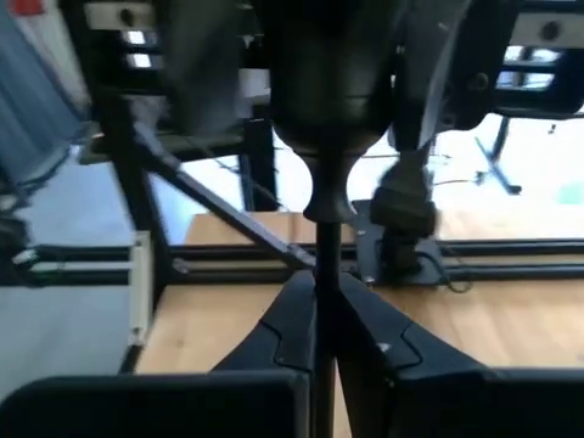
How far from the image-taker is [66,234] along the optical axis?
6.954 feet

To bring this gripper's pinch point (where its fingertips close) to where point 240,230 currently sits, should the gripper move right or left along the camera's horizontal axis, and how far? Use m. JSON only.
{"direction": "left", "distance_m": 0.082}

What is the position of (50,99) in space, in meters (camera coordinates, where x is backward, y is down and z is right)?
(-2.874, -0.882, -1.778)

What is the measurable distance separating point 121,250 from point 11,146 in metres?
2.39

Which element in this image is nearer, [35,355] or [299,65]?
[299,65]

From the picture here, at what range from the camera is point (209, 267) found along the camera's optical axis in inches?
24.50

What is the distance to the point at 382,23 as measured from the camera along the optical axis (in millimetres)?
80

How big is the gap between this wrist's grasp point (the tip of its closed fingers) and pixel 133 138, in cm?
42.1

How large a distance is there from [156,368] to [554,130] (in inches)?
124.41

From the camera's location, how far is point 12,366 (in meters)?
1.45

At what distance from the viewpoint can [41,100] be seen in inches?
109.37

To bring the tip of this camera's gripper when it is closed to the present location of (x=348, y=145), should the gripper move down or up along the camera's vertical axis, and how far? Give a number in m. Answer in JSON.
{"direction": "up", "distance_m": 0.035}

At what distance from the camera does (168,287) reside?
606 mm

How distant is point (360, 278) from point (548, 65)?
18.66 inches

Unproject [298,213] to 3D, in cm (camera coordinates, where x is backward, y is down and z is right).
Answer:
(-74.1, -1.0, 1.3)

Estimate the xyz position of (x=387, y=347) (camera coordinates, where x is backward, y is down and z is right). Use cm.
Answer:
(-6.5, 2.1, 1.6)

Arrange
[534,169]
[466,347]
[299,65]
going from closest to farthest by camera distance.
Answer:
[299,65] → [466,347] → [534,169]

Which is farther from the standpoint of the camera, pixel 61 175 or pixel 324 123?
pixel 61 175

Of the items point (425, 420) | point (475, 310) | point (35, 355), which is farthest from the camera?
point (35, 355)

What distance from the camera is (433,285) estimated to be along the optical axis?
571 millimetres

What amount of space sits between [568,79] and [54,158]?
3.32 m

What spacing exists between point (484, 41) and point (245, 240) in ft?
1.89

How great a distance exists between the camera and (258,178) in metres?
0.97

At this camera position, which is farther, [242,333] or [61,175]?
[61,175]

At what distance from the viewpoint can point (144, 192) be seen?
0.51 meters

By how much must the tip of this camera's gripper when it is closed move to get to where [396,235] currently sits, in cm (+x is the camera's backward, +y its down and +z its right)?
(-44.7, 0.5, 13.6)

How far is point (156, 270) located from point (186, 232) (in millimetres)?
127
